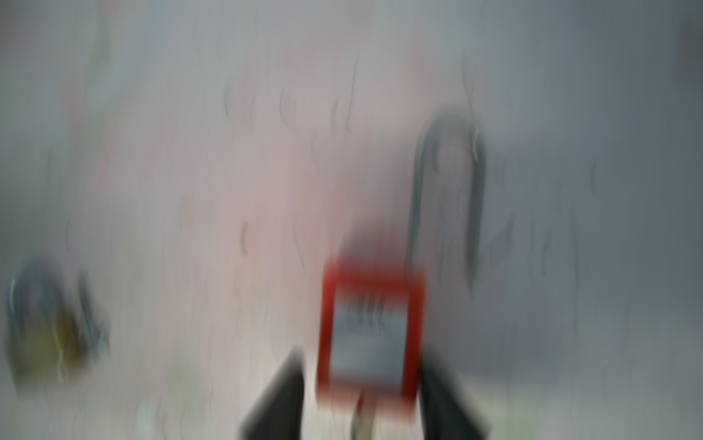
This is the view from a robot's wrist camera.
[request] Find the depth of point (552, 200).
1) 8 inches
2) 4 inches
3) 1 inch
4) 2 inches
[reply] 2)
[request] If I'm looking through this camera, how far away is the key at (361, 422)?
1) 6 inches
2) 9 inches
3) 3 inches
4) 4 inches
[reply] 4)
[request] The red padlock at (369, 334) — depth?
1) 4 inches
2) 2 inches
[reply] 1)
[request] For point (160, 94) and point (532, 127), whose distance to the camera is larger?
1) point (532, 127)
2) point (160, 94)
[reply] 2)
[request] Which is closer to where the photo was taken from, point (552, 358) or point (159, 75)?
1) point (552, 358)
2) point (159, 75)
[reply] 1)
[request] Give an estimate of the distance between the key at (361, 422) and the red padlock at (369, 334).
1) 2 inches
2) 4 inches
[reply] 1)
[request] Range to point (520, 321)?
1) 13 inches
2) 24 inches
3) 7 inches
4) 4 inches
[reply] 4)
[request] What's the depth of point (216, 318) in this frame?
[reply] 5 inches.
